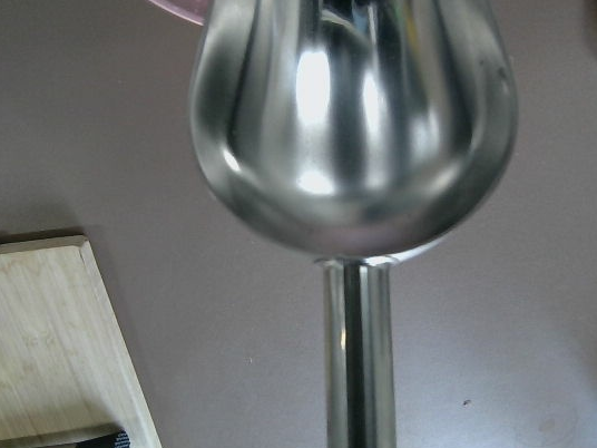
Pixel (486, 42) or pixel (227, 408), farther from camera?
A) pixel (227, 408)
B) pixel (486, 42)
A
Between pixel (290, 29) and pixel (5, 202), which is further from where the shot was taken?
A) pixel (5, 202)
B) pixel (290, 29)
A
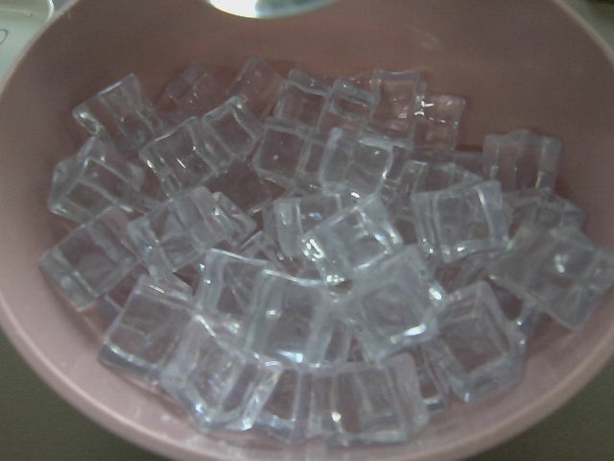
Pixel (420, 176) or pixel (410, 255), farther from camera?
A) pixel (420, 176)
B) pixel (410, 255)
A
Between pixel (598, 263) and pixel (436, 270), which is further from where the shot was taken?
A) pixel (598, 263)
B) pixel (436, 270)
B
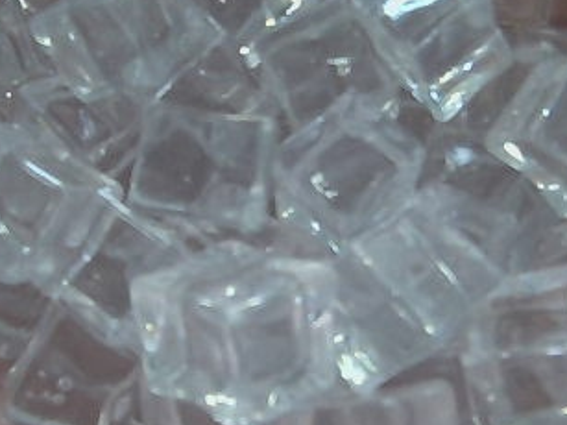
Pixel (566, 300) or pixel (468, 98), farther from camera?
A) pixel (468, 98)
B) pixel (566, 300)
A
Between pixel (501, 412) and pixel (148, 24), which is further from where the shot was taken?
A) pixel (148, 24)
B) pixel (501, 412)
A
